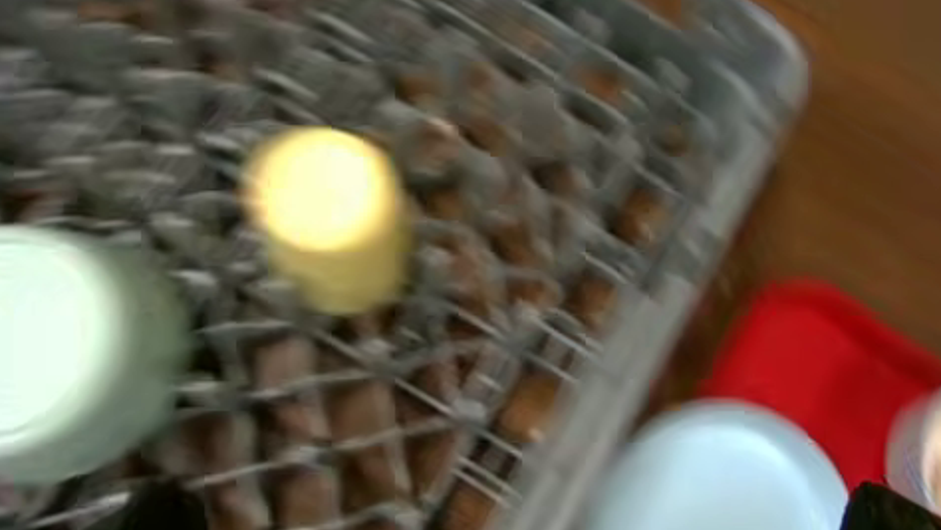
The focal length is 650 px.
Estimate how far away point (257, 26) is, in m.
0.402
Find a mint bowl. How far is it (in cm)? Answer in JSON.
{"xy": [16, 354], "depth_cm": 25.1}
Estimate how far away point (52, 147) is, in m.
0.363
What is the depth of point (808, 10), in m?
0.500
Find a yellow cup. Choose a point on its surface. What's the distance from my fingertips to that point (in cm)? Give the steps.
Where the fingertips would meet: pixel (517, 521), depth ≈ 9.5 cm
Yellow cup: pixel (328, 215), depth ≈ 27.5 cm
Ahead = object depth - fingertip depth = 27.5 - 9.5 = 18.0 cm
Right of the fingertips ≈ -8.2 cm
Down from the fingertips ≈ -6.7 cm
Straight-line distance = √(ahead² + right² + down²) = √(18.0² + (-8.2)² + (-6.7)²) = 20.9 cm
